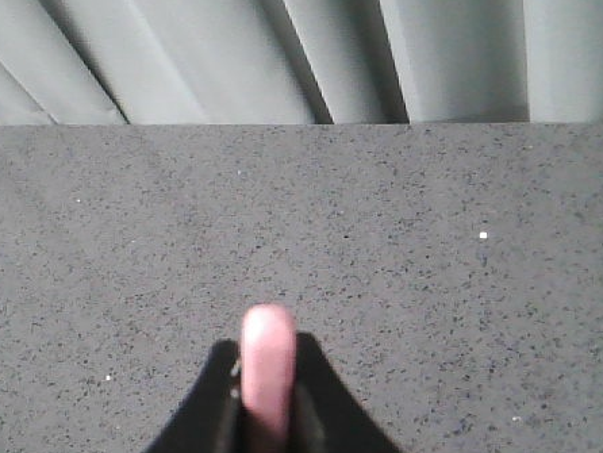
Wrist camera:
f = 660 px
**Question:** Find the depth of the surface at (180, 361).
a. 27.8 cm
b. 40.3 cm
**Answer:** b

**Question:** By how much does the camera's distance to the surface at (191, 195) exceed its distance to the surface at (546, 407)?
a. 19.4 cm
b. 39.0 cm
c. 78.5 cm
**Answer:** a

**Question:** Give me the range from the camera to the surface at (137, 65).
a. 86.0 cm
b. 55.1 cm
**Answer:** b

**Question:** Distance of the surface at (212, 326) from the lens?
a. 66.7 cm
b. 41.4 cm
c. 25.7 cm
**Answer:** b

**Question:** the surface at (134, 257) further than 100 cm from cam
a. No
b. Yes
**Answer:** a

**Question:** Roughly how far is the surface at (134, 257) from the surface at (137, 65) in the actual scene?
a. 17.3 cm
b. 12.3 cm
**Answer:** a

